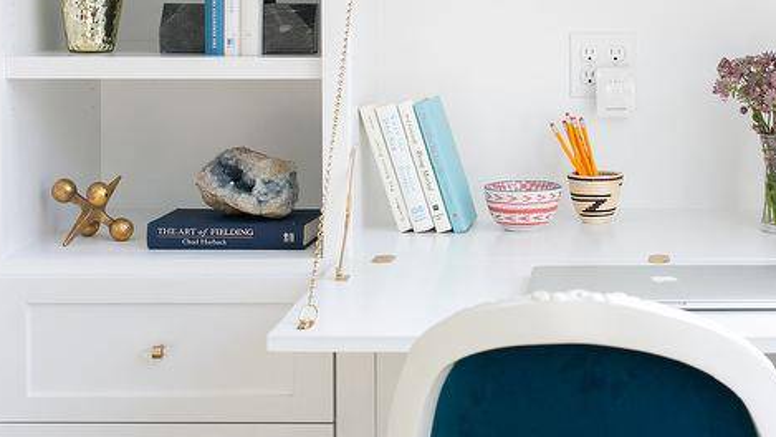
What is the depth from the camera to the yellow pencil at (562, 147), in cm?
216.0
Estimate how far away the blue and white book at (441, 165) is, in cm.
208.8
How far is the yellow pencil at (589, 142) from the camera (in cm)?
215.9
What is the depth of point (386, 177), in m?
2.068
